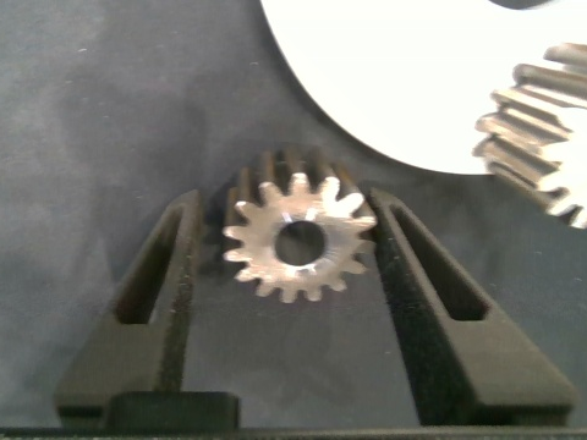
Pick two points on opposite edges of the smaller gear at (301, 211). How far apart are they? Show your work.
Actual size ≈ 4.6 cm
Opposite edges: (281, 300), (315, 155)
Apparent size = √((315 - 281)² + (300 - 155)²) = 149 px
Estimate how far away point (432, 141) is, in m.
0.115
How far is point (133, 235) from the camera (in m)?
0.137
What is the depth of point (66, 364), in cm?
16.7
